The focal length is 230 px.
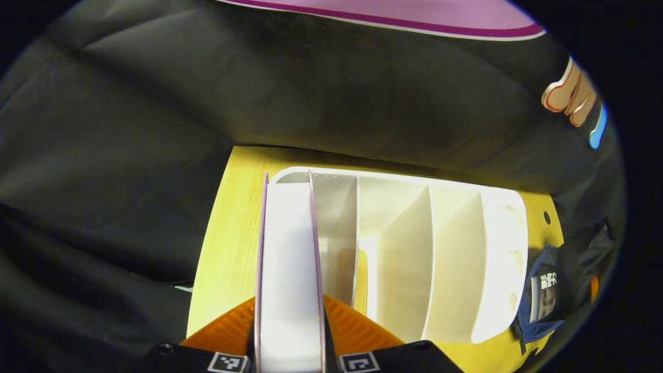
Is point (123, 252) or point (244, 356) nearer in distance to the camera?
point (244, 356)

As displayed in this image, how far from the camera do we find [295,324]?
87 mm

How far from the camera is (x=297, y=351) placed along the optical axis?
7.5 centimetres

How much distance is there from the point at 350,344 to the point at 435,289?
259mm

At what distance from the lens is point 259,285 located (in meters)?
0.100

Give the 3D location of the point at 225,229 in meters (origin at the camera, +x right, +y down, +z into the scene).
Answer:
(-0.168, 0.078, 0.318)

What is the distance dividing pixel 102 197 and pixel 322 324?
0.423 m

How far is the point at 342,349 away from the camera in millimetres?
72

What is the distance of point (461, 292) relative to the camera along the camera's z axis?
221mm

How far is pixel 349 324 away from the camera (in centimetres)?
9.4

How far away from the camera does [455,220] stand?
27.3 cm

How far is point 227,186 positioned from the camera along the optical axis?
0.360 meters

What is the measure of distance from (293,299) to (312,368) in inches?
1.70

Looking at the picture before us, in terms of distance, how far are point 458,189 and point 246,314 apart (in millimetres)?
261

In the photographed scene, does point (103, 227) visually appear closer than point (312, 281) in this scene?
No

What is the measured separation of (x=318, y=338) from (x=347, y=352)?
0.75 inches

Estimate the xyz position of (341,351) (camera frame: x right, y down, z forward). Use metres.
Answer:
(0.008, 0.078, 0.070)

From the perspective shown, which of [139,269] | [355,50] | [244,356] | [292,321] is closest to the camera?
[244,356]

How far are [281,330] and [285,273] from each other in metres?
0.035

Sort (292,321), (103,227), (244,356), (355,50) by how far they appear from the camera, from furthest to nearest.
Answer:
1. (103,227)
2. (355,50)
3. (292,321)
4. (244,356)

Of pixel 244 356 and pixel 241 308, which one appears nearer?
pixel 244 356

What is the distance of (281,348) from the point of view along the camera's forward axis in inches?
2.95

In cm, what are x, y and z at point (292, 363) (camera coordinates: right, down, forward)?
(-1.3, 9.2, 6.9)
